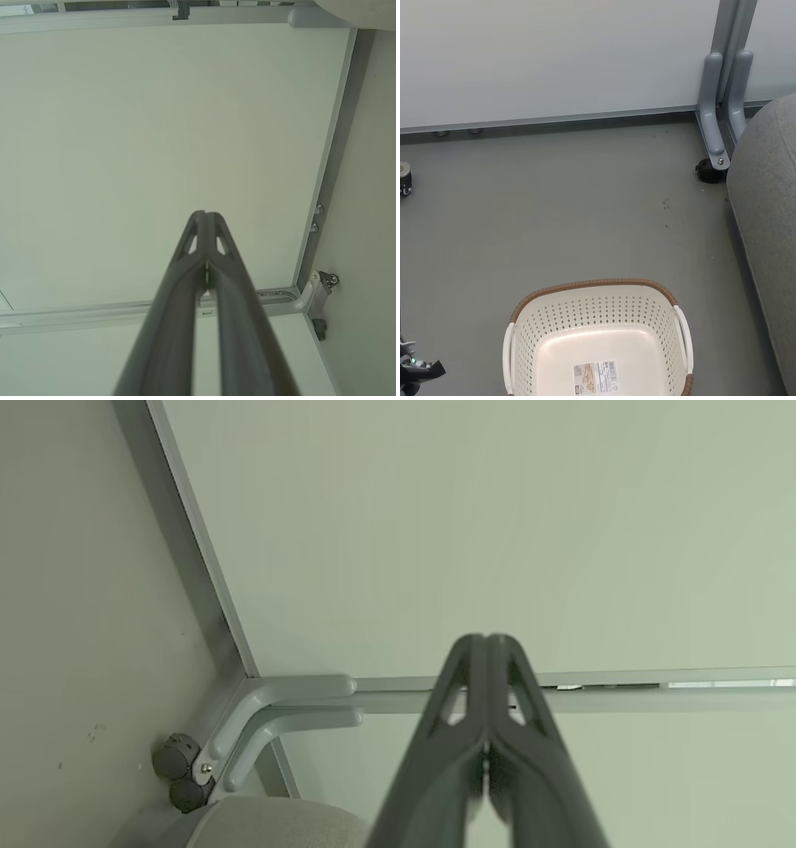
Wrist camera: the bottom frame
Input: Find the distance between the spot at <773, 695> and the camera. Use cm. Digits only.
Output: 84.2
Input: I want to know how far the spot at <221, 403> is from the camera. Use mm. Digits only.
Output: 731
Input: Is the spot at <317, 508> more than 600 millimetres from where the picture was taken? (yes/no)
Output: Yes.
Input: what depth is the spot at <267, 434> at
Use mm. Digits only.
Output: 744
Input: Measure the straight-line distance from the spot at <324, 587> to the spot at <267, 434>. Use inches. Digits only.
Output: 9.0
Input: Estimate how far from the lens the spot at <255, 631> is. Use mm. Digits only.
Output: 923
